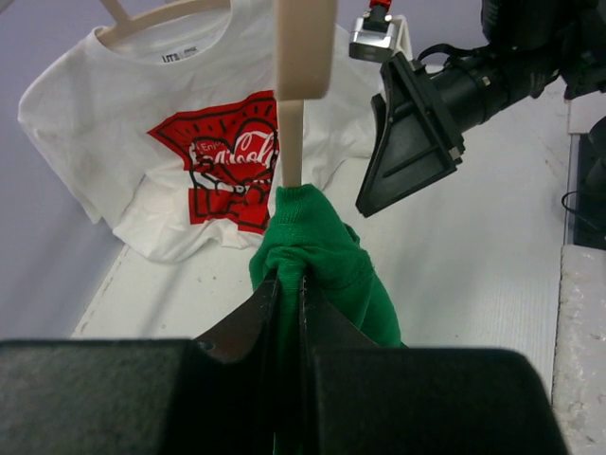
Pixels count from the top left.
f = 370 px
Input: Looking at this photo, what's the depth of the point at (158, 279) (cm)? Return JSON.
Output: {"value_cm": 63.5}
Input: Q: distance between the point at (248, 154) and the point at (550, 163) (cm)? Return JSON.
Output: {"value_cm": 48.4}
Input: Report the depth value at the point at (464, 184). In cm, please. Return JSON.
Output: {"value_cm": 59.6}
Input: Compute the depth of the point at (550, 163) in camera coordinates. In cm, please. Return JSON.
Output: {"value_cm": 58.0}
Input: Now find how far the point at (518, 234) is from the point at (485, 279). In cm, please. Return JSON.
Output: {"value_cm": 8.8}
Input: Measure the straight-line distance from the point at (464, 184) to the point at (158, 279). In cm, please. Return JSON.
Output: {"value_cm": 53.7}
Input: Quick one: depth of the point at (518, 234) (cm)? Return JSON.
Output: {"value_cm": 53.8}
